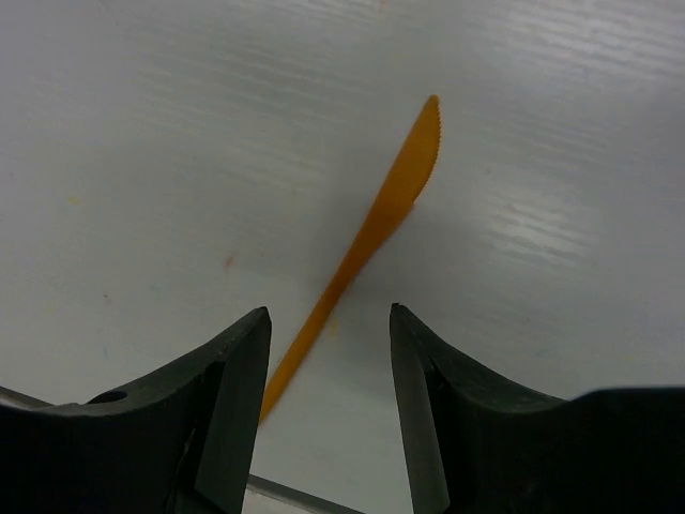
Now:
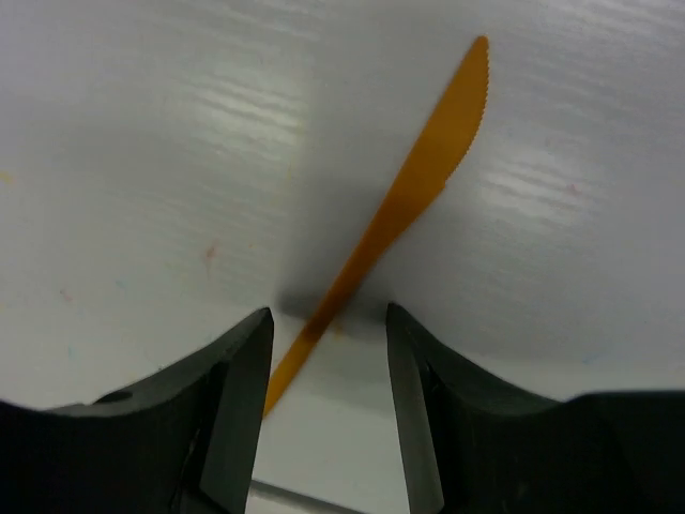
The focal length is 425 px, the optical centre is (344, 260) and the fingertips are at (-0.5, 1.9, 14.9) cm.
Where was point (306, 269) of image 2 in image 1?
[308, 274]
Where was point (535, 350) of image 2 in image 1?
[498, 345]
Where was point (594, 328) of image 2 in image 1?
[544, 325]
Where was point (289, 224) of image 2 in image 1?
[295, 235]
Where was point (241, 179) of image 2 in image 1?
[257, 199]
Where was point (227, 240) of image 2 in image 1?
[243, 250]
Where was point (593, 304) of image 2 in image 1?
[540, 304]
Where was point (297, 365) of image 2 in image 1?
[297, 362]
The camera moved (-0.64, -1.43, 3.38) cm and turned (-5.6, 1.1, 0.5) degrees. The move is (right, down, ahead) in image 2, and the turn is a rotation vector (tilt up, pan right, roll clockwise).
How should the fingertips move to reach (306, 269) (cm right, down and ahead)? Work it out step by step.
Same point in image 1: (308, 274)
Lens distortion: small
Corrected for the turn = (308, 274) rotated by (5.6, -1.1, -0.5) degrees = (300, 233)
Disparity in y = 233 - 269 = -36 px
Pixels from centre = 233 - 260 = -27 px
Depth = (focal length * move down - pixels from centre * move ahead) / disparity = (425 * (-1.43) - (-27) * 3.38) / (-36) = (-607.75 - (-91.26)) / (-36) = -516.49 / (-36) = 14.3 cm
Right of the camera = (x - centre x) * depth / focal length = (306 - 344) * 14.3 / 425 = -1.3 cm
Down from the camera = (y - centre y) * depth / focal length = (269 - 260) * 14.3 / 425 = 0.3 cm
Offset = (right, down, depth) - fingertips = (-1.3, 0.3, 14.3) - (-0.5, 1.9, 14.9) = (-0.8, -1.6, -0.6) cm
Between the fingers? maybe
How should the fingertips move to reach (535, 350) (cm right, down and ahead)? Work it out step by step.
Same point in image 1: (498, 345)
Lens distortion: small
Corrected for the turn = (498, 345) rotated by (5.6, -1.1, -0.5) degrees = (487, 301)
Disparity in y = 301 - 350 = -49 px
Pixels from centre = 301 - 260 = 41 px
Depth = (focal length * move down - pixels from centre * move ahead) / disparity = (425 * (-1.43) - 41 * 3.38) / (-49) = (-607.75 - 138.58) / (-49) = -746.33 / (-49) = 15.2 cm
Right of the camera = (x - centre x) * depth / focal length = (535 - 344) * 15.2 / 425 = 6.8 cm
Down from the camera = (y - centre y) * depth / focal length = (350 - 260) * 15.2 / 425 = 3.2 cm
Offset = (right, down, depth) - fingertips = (6.8, 3.2, 15.2) - (-0.5, 1.9, 14.9) = (7.3, 1.3, 0.3) cm
Between the fingers? no
